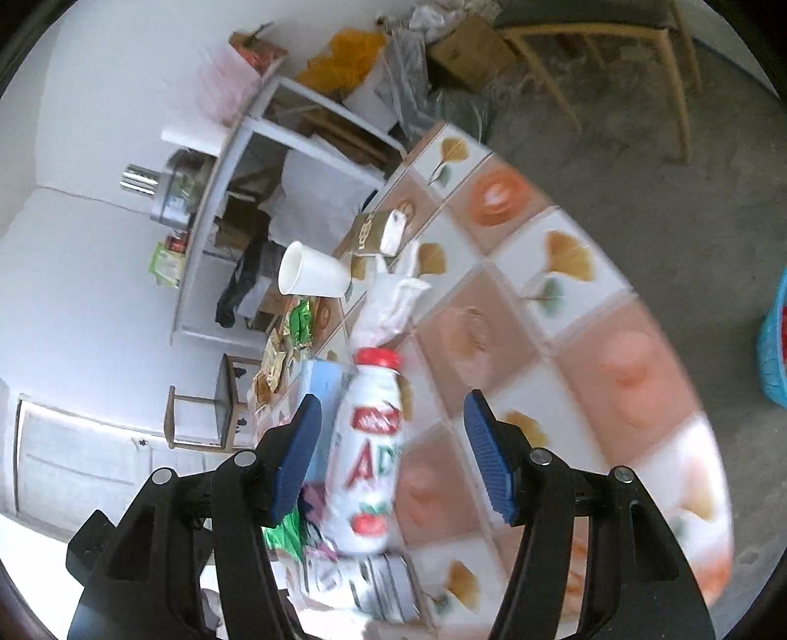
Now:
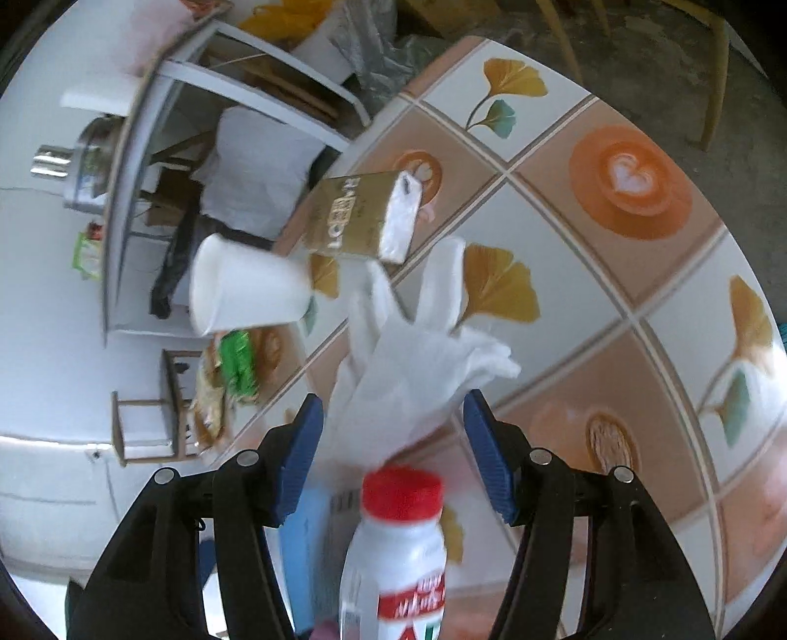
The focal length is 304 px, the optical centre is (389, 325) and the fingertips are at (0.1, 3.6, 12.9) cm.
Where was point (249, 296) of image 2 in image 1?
[314, 275]
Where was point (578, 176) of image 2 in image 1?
[472, 201]
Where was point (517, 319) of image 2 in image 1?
[437, 273]
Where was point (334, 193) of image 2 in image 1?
[363, 222]
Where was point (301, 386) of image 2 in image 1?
[339, 334]
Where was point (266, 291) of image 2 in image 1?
[325, 276]
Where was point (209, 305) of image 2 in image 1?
[288, 282]
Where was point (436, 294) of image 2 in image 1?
[403, 266]
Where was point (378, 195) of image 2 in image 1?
[382, 221]
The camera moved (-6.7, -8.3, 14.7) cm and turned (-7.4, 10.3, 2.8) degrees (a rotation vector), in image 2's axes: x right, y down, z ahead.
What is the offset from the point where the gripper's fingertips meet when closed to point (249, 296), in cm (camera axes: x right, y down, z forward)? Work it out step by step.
In image 1: (314, 275)
Lens distortion: small
Corrected for the turn = (314, 275) rotated by (7.4, -10.3, -2.8) degrees = (245, 234)
Disparity in y = 234 - 296 = -62 px
Pixels from centre = 234 - 325 = -91 px
Depth = (focal length * move down - pixels from centre * move ahead) / disparity = (304 * (-8.3) - (-91) * 14.7) / (-62) = (-2523.2 - (-1337.7)) / (-62) = -1185.5 / (-62) = 19.1 cm
Right of the camera: about -9.7 cm
Down from the camera: about -2.0 cm
Offset = (right, down, depth) - fingertips = (-9.7, -2.0, 19.1) - (0.1, 3.6, 12.9) = (-9.8, -5.6, 6.2) cm
If I closed now, would that point be between the fingertips? no
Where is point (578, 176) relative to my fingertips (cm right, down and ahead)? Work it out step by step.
In image 1: (472, 201)
Lens distortion: too large to triangulate
Depth by eye: about 11.3 cm
Right of the camera: about 9.1 cm
Down from the camera: about -7.2 cm
Offset = (right, down, depth) - fingertips = (9.1, -7.2, 11.3) - (0.1, 3.6, 12.9) = (9.0, -10.8, -1.6) cm
If I closed now, would that point be between the fingertips? no
